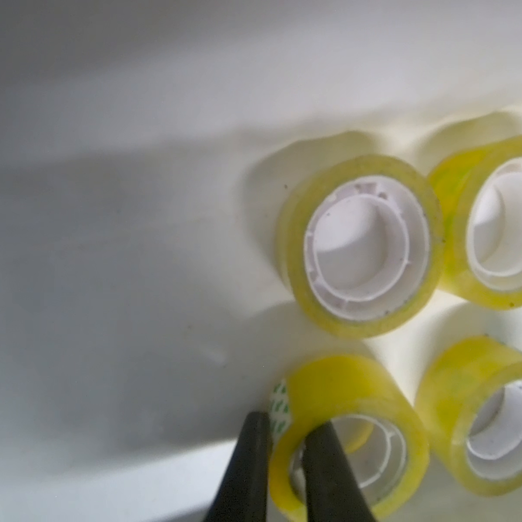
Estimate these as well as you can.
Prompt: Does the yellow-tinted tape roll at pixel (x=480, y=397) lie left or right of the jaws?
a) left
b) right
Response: b

